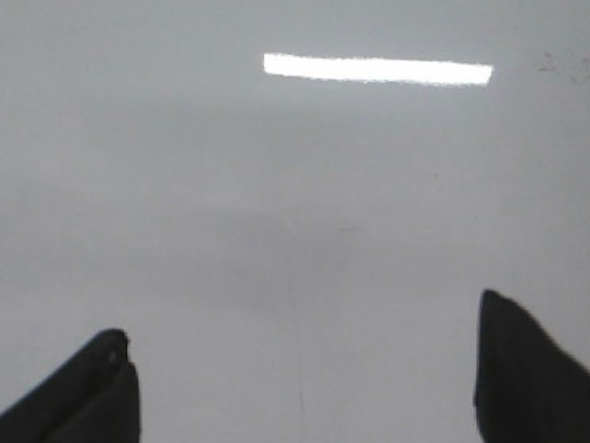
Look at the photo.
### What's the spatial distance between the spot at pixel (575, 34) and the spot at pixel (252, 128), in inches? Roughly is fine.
7 inches

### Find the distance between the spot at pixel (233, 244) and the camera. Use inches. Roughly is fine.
14 inches

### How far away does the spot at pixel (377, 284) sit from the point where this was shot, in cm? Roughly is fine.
36 centimeters

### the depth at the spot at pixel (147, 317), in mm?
368 millimeters

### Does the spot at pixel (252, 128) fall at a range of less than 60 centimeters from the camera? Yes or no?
yes

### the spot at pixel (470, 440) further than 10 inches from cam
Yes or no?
yes

